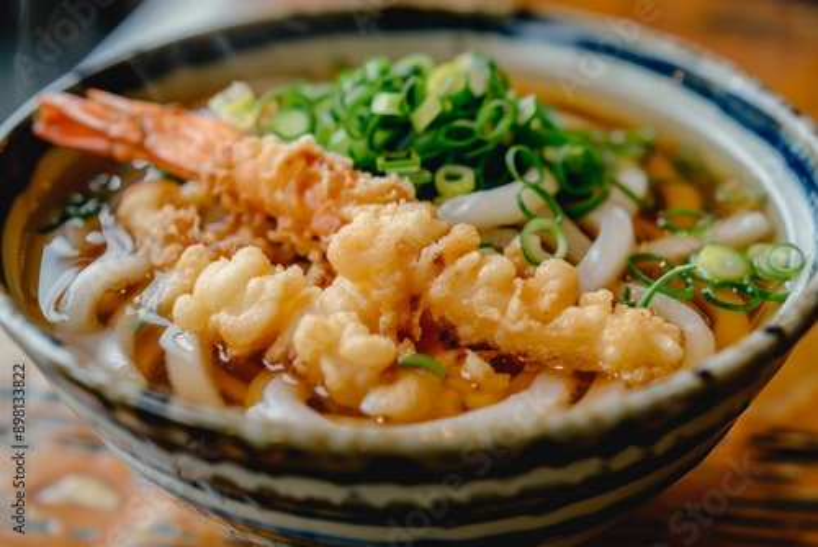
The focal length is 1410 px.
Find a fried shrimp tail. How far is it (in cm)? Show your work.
Pixel: (224, 162)
Edges: (41, 103), (411, 198)
Size in the image = sqrt((411 - 41)^2 + (198 - 103)^2) = 382 px
Actual size: about 8.5 cm
Distance from the camera = focal length * actual size / size in the image = 1410 * 8.5 / 382 = 31.4 cm
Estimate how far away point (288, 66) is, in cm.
38.1
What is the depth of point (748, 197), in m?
0.334
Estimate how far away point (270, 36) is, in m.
0.377
